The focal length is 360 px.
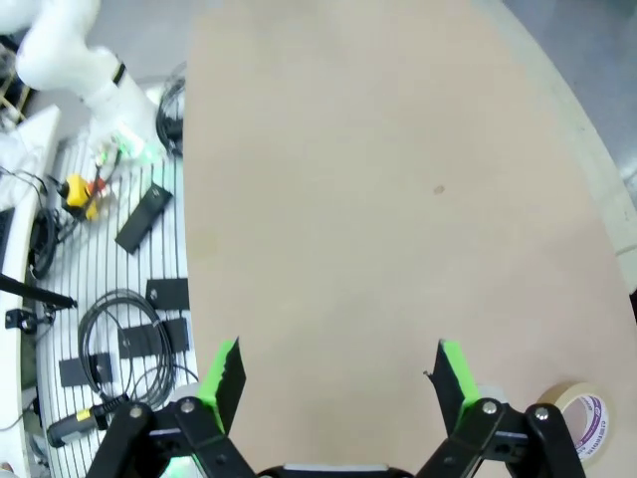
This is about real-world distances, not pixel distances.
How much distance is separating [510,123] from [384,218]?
23.3cm

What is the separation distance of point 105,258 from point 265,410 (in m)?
0.547

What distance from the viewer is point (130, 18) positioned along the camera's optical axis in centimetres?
207.0

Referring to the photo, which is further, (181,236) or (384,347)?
(181,236)

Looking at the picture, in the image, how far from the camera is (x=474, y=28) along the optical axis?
1.645 feet

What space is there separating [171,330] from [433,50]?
66.4 centimetres

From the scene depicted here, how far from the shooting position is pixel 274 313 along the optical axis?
0.439m

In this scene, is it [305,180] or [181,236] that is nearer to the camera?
[305,180]

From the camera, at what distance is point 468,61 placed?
48.3 cm

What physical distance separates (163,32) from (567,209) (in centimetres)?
228.5

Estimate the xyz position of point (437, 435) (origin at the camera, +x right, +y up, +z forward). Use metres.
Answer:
(0.139, -0.203, 0.341)

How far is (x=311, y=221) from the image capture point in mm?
466

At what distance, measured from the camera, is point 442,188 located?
1.417 feet

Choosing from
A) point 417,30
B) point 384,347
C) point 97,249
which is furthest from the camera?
point 97,249

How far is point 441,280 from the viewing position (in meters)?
0.397

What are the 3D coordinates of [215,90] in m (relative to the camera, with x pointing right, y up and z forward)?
(-0.171, 0.289, 0.601)

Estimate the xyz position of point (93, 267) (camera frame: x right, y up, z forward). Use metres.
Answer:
(-0.492, -0.042, 0.723)

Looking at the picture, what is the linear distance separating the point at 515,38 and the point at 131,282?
2034mm

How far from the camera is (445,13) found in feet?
1.730

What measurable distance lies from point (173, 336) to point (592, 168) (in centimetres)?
161.9

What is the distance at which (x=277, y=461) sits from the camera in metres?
0.375

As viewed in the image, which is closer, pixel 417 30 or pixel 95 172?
pixel 417 30

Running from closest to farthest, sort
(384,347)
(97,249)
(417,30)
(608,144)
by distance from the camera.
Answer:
(384,347)
(417,30)
(97,249)
(608,144)
